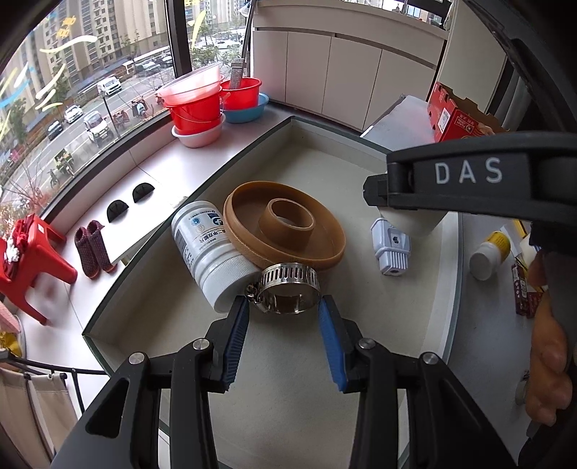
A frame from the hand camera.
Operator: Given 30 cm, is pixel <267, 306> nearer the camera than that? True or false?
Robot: true
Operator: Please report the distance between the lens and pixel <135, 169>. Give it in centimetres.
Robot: approx. 104.6 cm
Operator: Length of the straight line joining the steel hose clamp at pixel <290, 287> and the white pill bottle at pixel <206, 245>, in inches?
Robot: approx. 2.1 in
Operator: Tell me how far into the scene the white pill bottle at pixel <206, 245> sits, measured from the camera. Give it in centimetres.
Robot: approx. 12.2 cm
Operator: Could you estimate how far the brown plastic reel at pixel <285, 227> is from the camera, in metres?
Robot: approx. 0.127 m
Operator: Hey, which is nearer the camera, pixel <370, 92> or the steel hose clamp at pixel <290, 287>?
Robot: the steel hose clamp at pixel <290, 287>
